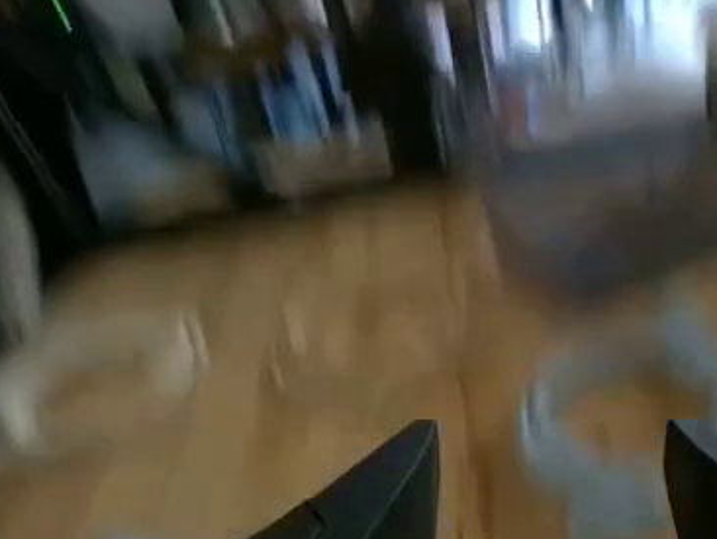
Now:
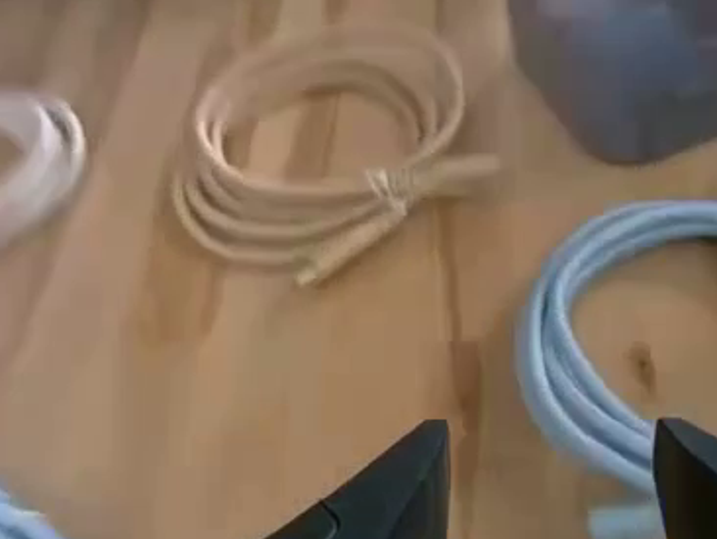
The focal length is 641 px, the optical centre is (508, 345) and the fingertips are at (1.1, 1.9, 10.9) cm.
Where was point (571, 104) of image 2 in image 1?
[534, 284]
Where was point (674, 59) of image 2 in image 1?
[600, 248]
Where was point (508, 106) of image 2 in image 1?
[496, 302]
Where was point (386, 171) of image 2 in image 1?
[418, 339]
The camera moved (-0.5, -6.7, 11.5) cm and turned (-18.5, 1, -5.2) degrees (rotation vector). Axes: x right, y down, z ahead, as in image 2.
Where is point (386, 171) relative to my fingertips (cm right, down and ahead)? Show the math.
Same point in image 1: (418, 339)
Lens distortion: small
Corrected for the turn = (418, 339) rotated by (18.5, -1, 5.2) degrees = (412, 114)
Disparity in y = 114 − 171 = -57 px
Pixels from centre = 114 − 345 = -231 px
Depth = (focal length × move down − pixels from centre × move ahead) / disparity = (641 × (-6.7) − (-231) × 11.5) / (-57) = (-4294.7 − (-2656.5)) / (-57) = -1638.2 / (-57) = 28.7 cm
Right of the camera = (x − centre x) × depth / focal length = (386 − 508) × 28.7 / 641 = -5.5 cm
Down from the camera = (y − centre y) × depth / focal length = (171 − 345) × 28.7 / 641 = -7.8 cm
From the fingertips = (right, down, depth) − fingertips = (-5.5, -7.8, 28.7) − (1.1, 1.9, 10.9) = (-6.6, -9.7, 17.8) cm
Between the fingers? no
